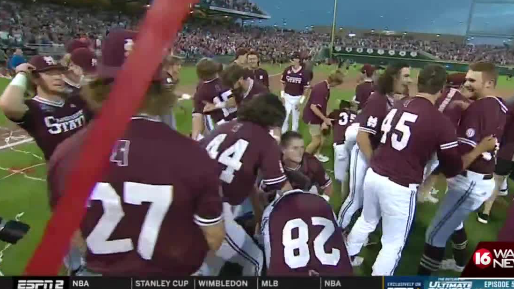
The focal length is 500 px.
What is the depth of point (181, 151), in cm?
310.2
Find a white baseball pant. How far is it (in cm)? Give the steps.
Position in the image: (391, 217)
Endpoints: (377, 275), (389, 179)
Span in pixels = √((389 − 377)² + (275 − 179)²) = 97 px
Physical span ≈ 80.0 cm
Depth = focal length × physical span / span in pixels = 500 × 80.0 / 97 = 412.4 cm
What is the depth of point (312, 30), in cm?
364.0
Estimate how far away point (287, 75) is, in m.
3.716
